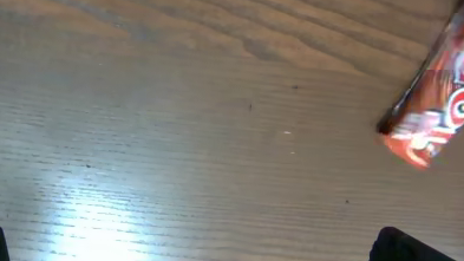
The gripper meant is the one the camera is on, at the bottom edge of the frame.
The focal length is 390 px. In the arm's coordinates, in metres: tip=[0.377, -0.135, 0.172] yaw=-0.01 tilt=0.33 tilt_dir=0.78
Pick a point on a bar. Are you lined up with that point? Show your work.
Bar: at (450, 100)
Spot straight below the gripper: (125, 105)
Error right in the image ≈ 0.257 m
Error up in the image ≈ -0.002 m
Image right, in the arm's axes = (cos(yaw), sin(yaw)) = (cos(-0.01), sin(-0.01)) = (1.000, -0.010)
Image up, in the arm's axes = (-sin(yaw), cos(yaw)) = (0.010, 1.000)
Move = error right × image right + error up × image up = 0.257 × (1.000, -0.010) + (-0.002) × (0.010, 1.000) = (0.257, -0.005) m
New position = tip + move = (0.377, -0.135) + (0.257, -0.005) = (0.634, -0.140) m
Distance to move = √(0.257² + (-0.005)²) = 0.257 m
Lined up (within 0.02 m)? 0.257 ≥ 0.02, so no
